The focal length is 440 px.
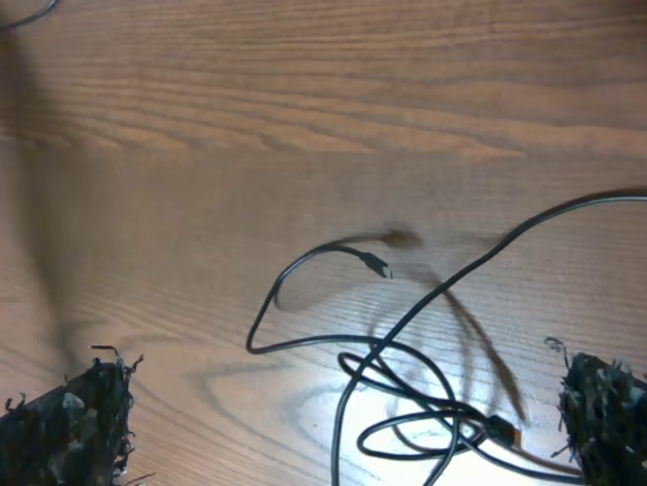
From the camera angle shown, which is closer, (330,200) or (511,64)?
(511,64)

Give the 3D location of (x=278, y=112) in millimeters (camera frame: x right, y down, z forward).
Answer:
(-38, -110, 370)

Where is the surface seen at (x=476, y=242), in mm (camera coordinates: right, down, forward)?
(109, -1, 307)

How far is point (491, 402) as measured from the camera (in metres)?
0.308

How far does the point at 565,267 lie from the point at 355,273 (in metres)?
0.149

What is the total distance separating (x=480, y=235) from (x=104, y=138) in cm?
38.4

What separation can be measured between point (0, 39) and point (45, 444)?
2.057ft

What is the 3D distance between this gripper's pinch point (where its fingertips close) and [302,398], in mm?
296

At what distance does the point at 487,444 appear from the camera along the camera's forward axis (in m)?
0.311

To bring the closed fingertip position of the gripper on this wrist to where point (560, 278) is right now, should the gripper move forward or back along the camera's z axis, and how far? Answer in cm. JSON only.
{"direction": "forward", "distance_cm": 19.1}

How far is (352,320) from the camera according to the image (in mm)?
350

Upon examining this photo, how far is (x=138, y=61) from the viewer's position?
0.433 m

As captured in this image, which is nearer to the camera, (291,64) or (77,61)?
(291,64)

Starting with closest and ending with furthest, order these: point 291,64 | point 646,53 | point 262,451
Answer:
1. point 646,53
2. point 291,64
3. point 262,451

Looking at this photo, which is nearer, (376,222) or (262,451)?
(376,222)

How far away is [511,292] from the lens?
11.78 inches

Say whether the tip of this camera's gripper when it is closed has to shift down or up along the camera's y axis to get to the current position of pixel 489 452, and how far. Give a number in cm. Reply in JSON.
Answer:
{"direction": "down", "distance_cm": 11.6}

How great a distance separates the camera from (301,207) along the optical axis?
36.4 cm

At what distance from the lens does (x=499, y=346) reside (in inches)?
11.98

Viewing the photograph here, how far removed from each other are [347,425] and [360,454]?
0.96 inches

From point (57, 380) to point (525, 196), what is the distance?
52.7 centimetres

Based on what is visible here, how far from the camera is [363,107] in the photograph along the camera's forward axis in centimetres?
33.8

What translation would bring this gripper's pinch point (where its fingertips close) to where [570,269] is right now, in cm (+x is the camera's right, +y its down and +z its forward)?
(16.1, -1.7, 18.8)

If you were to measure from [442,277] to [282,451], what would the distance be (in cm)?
21.1

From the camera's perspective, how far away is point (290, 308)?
14.71 inches

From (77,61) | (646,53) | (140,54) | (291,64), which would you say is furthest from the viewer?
(77,61)

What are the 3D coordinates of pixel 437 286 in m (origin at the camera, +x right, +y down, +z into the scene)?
(0.084, 0.032, 0.321)
